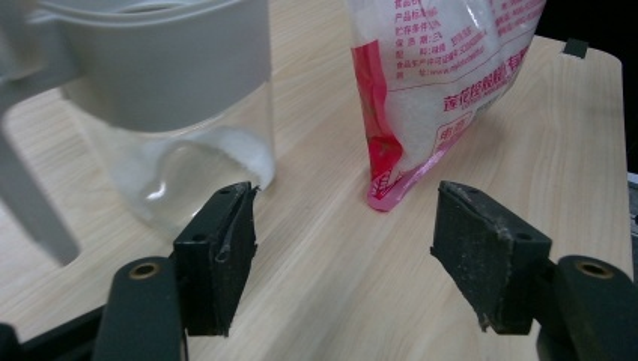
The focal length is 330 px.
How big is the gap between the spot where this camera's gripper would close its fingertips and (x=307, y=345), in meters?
0.06

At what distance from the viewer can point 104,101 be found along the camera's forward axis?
0.10 metres

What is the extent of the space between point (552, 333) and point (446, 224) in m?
0.04

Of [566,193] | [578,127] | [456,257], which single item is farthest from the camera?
[578,127]

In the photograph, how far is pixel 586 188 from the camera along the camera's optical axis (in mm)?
206

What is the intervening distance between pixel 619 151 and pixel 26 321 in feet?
1.18

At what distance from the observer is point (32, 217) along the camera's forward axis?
10.6 cm

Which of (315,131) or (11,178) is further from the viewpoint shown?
(315,131)

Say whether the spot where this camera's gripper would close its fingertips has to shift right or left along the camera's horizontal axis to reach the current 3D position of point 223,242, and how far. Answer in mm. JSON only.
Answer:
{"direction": "left", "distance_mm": 31}

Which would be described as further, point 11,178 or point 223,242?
point 11,178

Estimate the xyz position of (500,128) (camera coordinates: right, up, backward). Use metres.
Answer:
(0.139, 0.040, -0.249)

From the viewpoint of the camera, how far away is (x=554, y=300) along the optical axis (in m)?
0.06

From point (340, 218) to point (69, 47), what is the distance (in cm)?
13.1

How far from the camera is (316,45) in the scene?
339mm

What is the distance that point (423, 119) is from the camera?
0.17 meters

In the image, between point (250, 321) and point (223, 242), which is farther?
point (250, 321)

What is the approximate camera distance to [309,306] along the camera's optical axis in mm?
140

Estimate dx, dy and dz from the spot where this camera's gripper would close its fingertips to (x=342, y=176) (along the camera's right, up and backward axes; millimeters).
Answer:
(4, 10, -85)

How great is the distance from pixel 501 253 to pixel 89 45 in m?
0.12

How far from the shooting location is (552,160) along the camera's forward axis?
0.737 ft

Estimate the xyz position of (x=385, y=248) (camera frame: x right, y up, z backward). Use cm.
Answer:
(3.3, -3.4, -16.3)

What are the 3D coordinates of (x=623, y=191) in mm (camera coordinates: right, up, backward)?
(193, -7, -205)

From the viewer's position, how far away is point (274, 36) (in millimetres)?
351

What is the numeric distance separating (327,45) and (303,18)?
0.281ft

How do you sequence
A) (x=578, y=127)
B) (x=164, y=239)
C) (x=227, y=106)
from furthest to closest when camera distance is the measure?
(x=578, y=127) > (x=164, y=239) > (x=227, y=106)

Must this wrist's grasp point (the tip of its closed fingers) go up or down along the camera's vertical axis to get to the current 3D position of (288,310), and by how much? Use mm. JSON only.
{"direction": "down", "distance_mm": 47}

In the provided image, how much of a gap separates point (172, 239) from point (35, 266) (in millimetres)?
58
